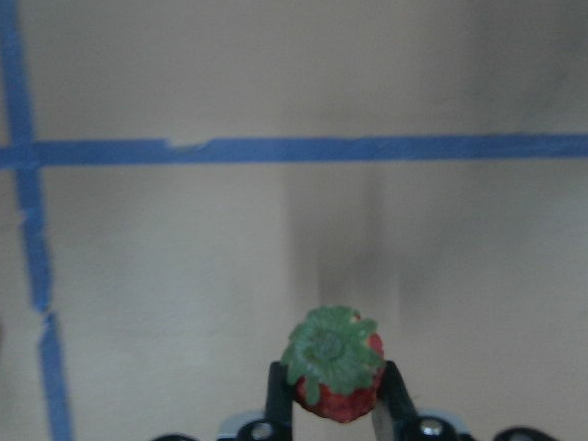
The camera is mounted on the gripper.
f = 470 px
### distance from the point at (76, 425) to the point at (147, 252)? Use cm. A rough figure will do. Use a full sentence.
In the real scene, the point at (76, 425) and the point at (147, 252) are separated by 8 centimetres, point to point.

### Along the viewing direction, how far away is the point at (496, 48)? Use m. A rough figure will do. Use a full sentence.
Relative to the camera, the point at (496, 48) sits at a depth of 0.18 metres.

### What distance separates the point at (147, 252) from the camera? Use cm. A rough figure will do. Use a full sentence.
In camera coordinates, the point at (147, 252) has a depth of 19 centimetres.

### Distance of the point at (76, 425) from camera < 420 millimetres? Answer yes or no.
Yes

